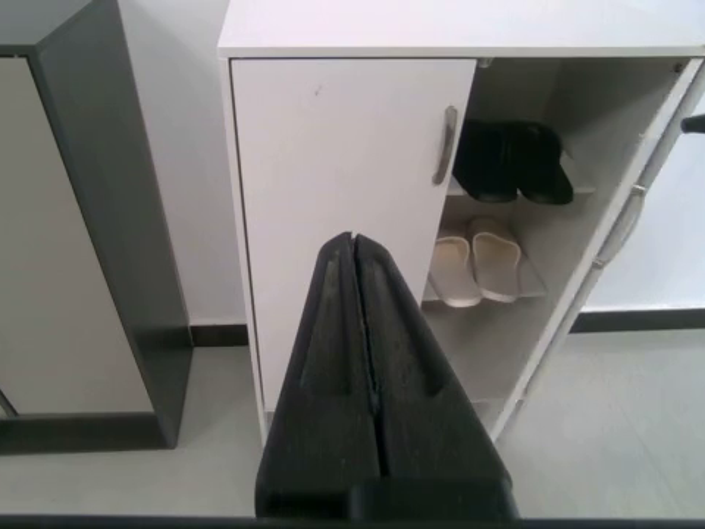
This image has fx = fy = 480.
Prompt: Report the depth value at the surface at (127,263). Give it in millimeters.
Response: 639 millimeters

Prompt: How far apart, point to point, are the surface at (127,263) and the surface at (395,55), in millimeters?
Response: 442 millimeters

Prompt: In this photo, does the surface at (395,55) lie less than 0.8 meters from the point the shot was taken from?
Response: yes

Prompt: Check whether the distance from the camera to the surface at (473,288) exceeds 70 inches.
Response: no

